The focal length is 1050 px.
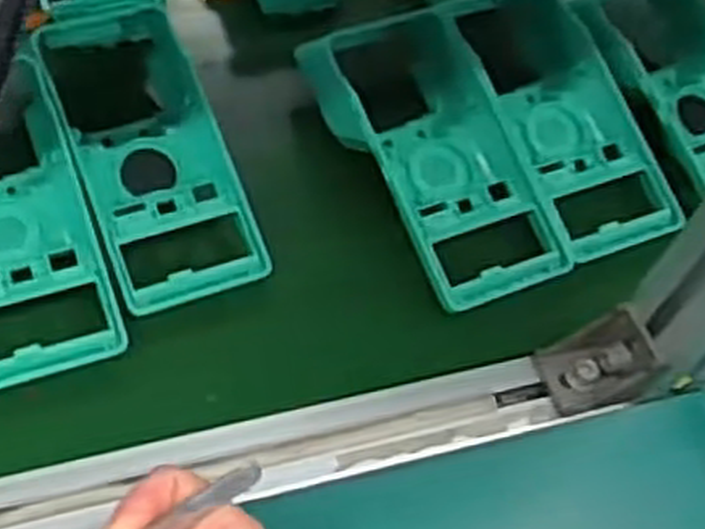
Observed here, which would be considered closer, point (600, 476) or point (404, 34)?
point (600, 476)

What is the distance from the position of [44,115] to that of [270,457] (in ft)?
0.729

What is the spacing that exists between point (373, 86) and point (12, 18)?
22.75 inches

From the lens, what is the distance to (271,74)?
64.3 centimetres

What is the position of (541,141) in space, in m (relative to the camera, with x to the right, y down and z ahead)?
(0.109, -0.072, 0.633)

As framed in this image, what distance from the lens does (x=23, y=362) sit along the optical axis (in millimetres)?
485

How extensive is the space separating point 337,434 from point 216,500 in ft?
0.338

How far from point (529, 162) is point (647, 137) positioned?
73 mm

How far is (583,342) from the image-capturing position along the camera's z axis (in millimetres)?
554

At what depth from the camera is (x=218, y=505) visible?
1.349 ft

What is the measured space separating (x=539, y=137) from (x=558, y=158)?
0.056ft

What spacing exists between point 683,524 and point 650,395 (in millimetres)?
62

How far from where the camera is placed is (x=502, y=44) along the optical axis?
0.717m

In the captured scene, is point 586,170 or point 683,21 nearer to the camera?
point 586,170

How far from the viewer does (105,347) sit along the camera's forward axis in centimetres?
50.2

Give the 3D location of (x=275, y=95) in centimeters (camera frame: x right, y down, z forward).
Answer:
(-4.7, -10.3, 63.9)

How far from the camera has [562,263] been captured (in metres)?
0.590

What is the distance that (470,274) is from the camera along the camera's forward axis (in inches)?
22.39

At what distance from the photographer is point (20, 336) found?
49.4 cm

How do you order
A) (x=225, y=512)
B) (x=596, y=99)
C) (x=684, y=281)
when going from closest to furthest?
(x=225, y=512) < (x=684, y=281) < (x=596, y=99)

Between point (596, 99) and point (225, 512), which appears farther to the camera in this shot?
point (596, 99)

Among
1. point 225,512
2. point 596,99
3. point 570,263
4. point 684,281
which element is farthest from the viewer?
point 596,99

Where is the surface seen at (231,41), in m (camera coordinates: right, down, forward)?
(-0.079, -0.147, 0.681)
